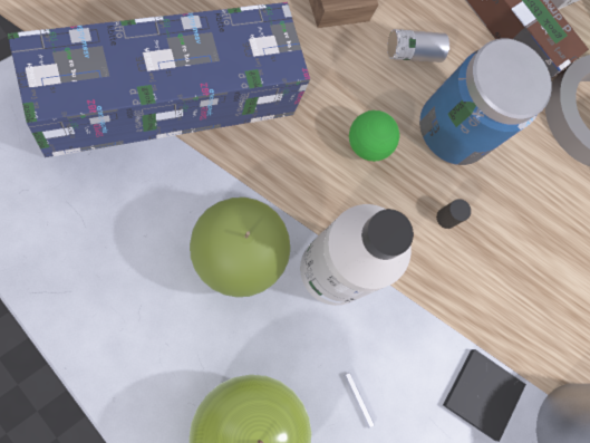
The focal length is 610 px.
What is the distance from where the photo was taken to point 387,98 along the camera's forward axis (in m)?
0.549

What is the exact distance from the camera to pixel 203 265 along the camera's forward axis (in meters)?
0.427

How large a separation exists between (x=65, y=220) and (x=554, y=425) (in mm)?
414

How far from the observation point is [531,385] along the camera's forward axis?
0.508 metres

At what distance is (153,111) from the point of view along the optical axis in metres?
0.444

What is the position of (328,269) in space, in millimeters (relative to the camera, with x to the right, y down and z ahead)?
(23, 33, 417)

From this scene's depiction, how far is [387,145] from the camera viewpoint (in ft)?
1.626

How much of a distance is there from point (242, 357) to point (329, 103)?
23.1cm

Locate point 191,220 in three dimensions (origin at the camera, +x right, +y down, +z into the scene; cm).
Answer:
(-8.2, -0.1, 48.5)

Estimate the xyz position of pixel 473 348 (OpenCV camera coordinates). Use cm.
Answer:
(15.1, 10.7, 50.6)

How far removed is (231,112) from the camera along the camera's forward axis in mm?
483

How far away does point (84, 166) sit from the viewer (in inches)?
18.85

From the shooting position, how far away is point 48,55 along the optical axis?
0.425m

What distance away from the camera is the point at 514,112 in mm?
450
